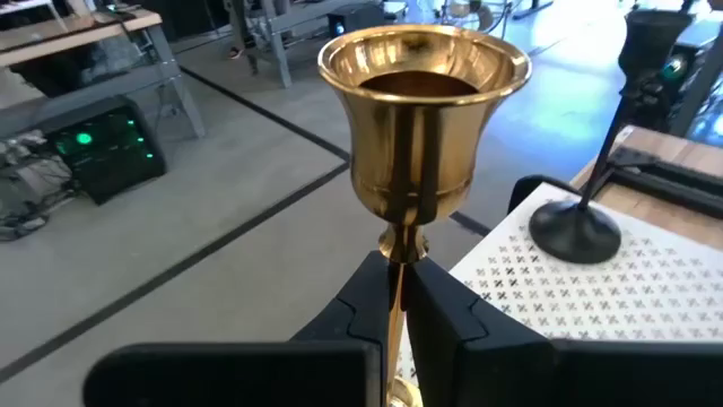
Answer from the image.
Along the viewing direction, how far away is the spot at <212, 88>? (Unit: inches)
139 in.
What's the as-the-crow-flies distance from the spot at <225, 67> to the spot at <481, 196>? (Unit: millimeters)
3305 mm.
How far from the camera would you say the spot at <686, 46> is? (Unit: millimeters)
1732 mm.
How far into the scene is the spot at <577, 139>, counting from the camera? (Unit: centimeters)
216 cm.
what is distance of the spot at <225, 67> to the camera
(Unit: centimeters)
396 cm.
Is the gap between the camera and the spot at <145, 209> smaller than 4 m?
Yes.
